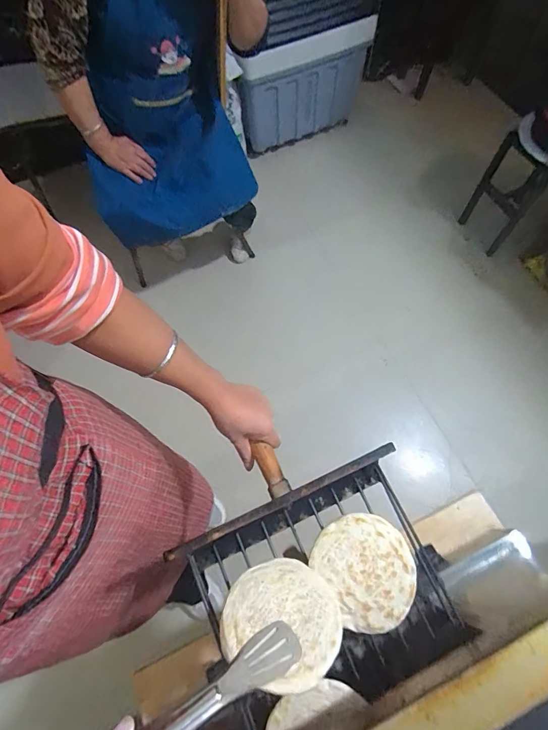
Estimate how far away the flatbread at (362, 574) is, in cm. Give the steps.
Edges: (362, 513), (362, 633)
Real size ~ 14.6 cm
Apparent size = 633 - 513 = 120 px
Focal length ~ 370 px
Depth = focal length * real size / apparent size = 370 * 14.6 / 120 = 45.0 cm
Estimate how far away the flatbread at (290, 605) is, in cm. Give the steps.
Edges: (282, 557), (282, 695)
Real size ~ 15.1 cm
Apparent size = 695 - 557 = 138 px
Depth = focal length * real size / apparent size = 370 * 15.1 / 138 = 40.5 cm
